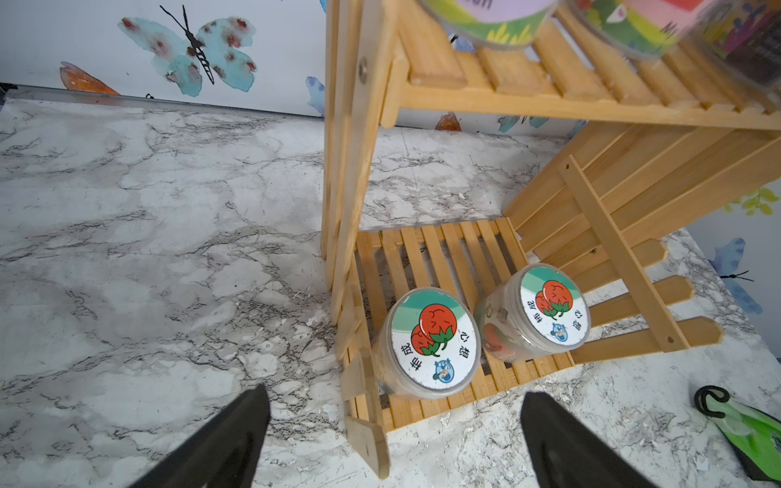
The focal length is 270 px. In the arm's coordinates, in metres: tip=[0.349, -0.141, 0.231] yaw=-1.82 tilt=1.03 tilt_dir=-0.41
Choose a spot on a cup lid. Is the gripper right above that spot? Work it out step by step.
Cup lid: at (435, 343)
Going straight down, the gripper lands at: (366, 410)
Error right in the picture: about 0.063 m
Error up in the picture: about 0.047 m
Picture right, in the arm's axes = (cos(yaw), sin(yaw)) = (cos(-1.82), sin(-1.82)) = (-0.247, -0.969)
Picture up, in the arm's axes = (-sin(yaw), cos(yaw)) = (0.969, -0.247)
Move = error right * picture right + error up * picture up = 0.063 * (-0.247, -0.969) + 0.047 * (0.969, -0.247) = (0.030, -0.073) m
Goal = tip + move = (0.349, -0.141) + (0.030, -0.073) = (0.379, -0.214) m
Length of the move = sqrt(0.030^2 + (-0.073)^2) = 0.079 m
Lined up (within 0.02 m)? 0.079 >= 0.02, so no
